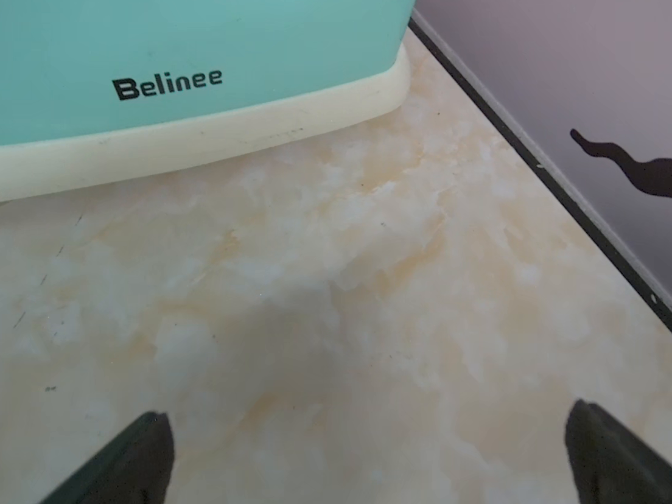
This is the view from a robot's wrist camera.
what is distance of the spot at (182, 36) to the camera 16.3 cm
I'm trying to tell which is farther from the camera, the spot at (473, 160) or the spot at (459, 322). the spot at (473, 160)
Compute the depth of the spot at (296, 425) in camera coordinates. 18.5 cm
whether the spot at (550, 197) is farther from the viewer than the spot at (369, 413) yes
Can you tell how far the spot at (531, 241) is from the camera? 23.6 cm
